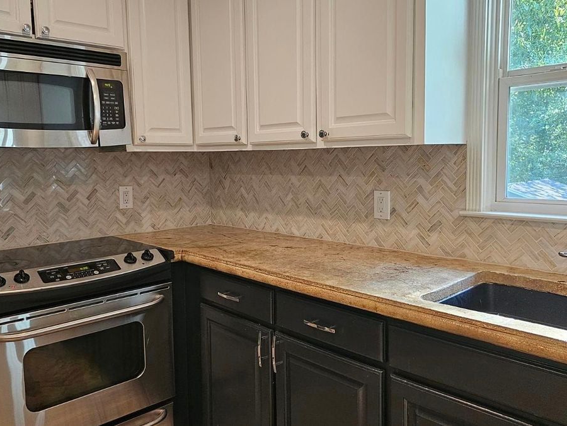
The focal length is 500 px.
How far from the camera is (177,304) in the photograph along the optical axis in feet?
7.08

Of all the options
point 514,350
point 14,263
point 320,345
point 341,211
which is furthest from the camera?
point 341,211

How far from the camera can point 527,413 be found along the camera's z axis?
3.82 feet

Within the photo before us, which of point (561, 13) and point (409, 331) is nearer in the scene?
point (409, 331)

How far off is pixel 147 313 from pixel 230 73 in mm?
1116

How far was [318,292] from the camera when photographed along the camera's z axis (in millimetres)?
1568

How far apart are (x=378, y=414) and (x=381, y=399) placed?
1.8 inches

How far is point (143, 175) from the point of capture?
2.66 metres

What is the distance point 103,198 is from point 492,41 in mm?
1878

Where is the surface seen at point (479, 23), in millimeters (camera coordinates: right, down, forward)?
(694, -670, 1819)

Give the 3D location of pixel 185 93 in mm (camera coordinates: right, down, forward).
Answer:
(-479, -585, 2442)

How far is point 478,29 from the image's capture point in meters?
1.82

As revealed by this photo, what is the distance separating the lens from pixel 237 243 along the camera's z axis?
7.59 ft

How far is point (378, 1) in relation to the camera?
5.57ft

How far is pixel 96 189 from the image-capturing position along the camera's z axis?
2.50 m

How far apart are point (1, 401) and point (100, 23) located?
1.54 metres

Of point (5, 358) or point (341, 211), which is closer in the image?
point (5, 358)

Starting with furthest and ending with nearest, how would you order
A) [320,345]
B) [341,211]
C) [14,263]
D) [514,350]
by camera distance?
[341,211] > [14,263] > [320,345] > [514,350]

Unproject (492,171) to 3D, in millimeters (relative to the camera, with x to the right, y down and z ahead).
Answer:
(754, -150, 1858)

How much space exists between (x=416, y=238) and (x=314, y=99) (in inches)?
27.0

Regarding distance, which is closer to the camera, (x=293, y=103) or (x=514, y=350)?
(x=514, y=350)

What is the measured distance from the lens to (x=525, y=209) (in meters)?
1.80

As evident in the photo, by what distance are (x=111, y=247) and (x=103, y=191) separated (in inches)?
15.8
